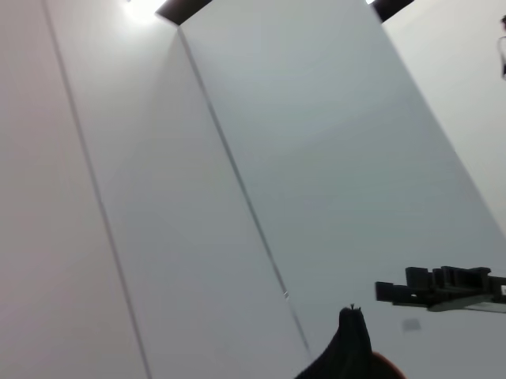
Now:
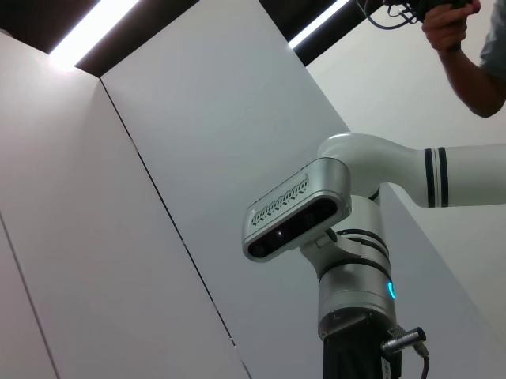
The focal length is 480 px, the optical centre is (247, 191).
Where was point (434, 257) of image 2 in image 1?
[491, 224]
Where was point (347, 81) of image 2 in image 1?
[428, 39]
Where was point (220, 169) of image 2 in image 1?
[284, 124]
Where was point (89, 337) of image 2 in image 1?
[156, 266]
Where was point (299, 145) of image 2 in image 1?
[364, 105]
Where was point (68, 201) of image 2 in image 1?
[143, 145]
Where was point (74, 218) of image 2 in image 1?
[148, 161]
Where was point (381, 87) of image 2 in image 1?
[464, 47]
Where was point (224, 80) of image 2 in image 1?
[295, 35]
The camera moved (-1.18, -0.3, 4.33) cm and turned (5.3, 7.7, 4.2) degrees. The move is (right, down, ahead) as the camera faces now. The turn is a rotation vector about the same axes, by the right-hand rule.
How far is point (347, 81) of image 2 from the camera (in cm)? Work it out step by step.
Match in image 1: (428, 39)
Lens distortion: small
Corrected for the turn = (428, 39) rotated by (-5.3, -7.7, -4.2) degrees = (345, 82)
Shift in x = 345 - 347 = -2 px, too small to triangulate
Depth ~ 259.5 cm
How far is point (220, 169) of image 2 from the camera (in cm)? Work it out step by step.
Match in image 1: (284, 124)
Lens distortion: small
Corrected for the turn = (284, 124) rotated by (-5.3, -7.7, -4.2) degrees = (216, 169)
Shift in x = 216 - 220 = -4 px, too small to triangulate
Depth ~ 100.6 cm
